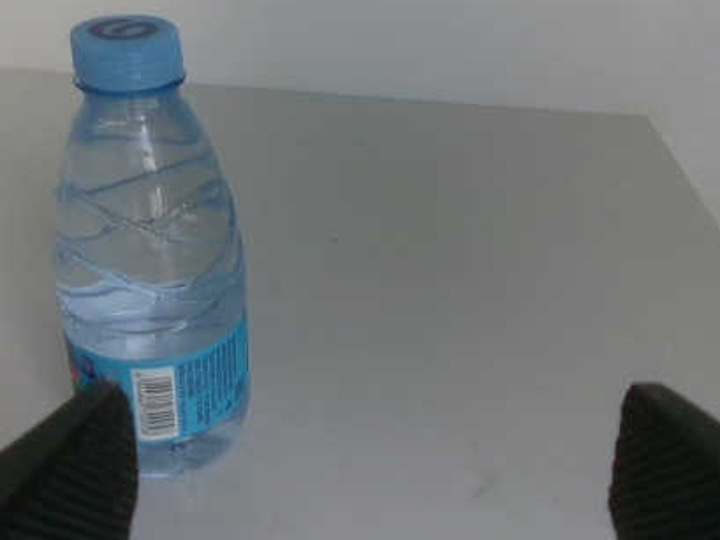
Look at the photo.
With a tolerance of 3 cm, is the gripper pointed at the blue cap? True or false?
false
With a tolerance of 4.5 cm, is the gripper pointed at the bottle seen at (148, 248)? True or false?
false
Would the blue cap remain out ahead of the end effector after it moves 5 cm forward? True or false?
true
